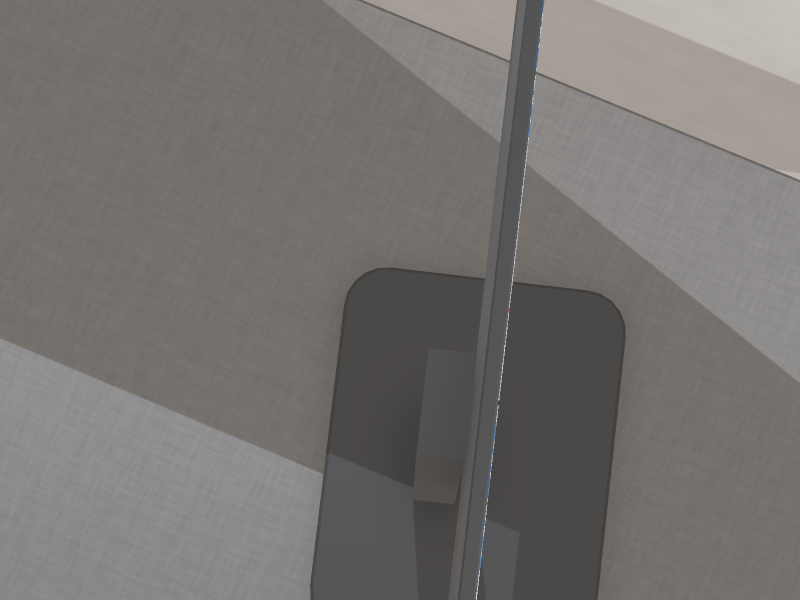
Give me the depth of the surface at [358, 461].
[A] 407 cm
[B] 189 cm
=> B
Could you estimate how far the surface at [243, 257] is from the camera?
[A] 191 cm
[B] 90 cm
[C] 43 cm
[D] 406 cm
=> A
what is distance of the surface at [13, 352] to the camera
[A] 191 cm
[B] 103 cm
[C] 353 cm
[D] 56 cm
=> A
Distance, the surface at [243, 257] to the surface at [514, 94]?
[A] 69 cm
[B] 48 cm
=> B
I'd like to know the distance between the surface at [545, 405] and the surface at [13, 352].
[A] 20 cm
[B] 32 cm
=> B
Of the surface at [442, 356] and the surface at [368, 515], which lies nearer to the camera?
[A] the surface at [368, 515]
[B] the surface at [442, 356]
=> B
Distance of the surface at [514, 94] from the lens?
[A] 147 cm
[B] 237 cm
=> A
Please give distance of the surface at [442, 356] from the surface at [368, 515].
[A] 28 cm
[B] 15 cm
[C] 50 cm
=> A
